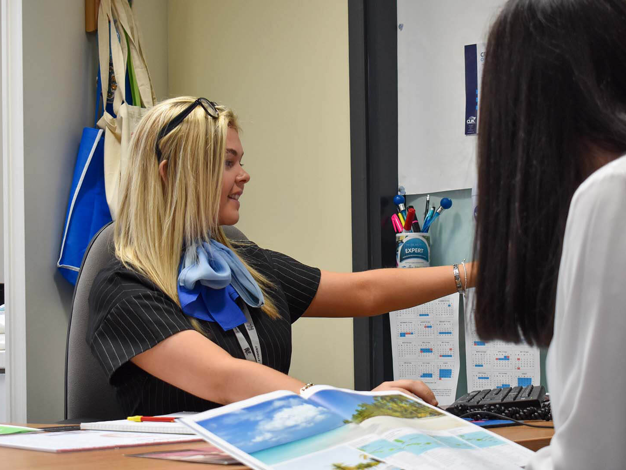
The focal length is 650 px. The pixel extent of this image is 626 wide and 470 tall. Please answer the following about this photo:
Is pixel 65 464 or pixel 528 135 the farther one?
pixel 65 464

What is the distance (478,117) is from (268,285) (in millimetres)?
862

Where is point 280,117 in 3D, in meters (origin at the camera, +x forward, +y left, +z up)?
(2.24, 0.11, 0.40)

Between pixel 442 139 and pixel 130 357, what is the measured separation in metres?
1.25

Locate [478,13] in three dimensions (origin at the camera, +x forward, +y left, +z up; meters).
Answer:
(1.94, -0.50, 0.66)

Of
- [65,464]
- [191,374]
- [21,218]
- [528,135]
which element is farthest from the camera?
[21,218]

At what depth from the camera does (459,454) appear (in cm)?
68

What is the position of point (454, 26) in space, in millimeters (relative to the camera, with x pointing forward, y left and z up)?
(1984, -434, 641)

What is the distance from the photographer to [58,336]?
189cm

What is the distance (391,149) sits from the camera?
2086 mm

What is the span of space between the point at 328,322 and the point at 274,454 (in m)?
1.48

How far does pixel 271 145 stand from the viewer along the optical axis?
88.8 inches

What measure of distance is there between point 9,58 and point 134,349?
3.51 ft

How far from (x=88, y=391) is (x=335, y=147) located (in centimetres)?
115

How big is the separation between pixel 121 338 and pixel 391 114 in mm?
1250

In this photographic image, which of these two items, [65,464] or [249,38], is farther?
[249,38]

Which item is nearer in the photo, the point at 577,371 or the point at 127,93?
the point at 577,371

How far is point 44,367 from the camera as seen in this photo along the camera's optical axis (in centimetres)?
183

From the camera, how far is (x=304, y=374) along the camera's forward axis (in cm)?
215

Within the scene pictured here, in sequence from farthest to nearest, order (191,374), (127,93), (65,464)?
(127,93) → (191,374) → (65,464)

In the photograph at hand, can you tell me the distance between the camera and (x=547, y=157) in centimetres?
56

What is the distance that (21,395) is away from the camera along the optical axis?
1.73 meters

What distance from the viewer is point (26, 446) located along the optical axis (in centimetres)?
78
